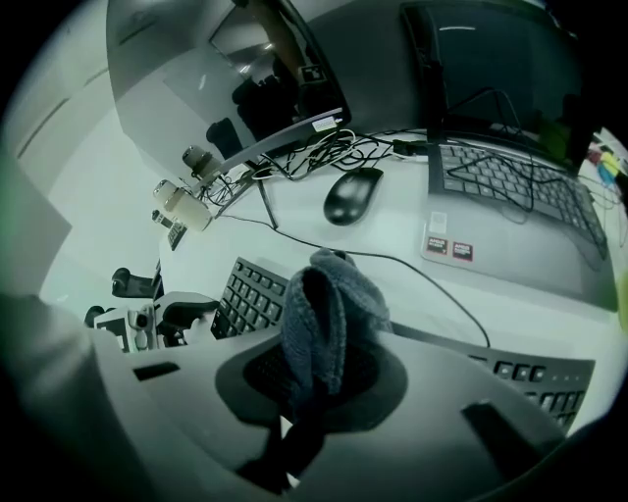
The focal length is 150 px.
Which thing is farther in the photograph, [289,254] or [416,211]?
[289,254]

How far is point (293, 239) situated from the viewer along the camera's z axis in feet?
0.699

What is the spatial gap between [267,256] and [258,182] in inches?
8.27

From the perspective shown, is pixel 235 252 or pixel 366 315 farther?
pixel 235 252

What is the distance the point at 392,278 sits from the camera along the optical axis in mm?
130

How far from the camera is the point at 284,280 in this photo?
15.0 cm

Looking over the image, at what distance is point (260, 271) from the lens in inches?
6.84

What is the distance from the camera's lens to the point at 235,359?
0.049 m

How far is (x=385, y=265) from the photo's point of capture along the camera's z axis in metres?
0.138

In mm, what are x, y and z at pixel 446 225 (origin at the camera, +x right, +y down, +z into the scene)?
(130, -23, 115)

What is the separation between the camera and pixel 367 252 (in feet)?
0.504

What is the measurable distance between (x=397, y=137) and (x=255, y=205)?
1.086ft

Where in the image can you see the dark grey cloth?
(324,309)

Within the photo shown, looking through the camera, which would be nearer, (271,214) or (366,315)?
(366,315)

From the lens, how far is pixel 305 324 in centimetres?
6.3

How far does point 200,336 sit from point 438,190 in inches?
16.96

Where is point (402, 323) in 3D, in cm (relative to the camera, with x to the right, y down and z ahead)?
(7.7, 6.4, 10.8)

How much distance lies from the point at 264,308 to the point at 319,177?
240mm
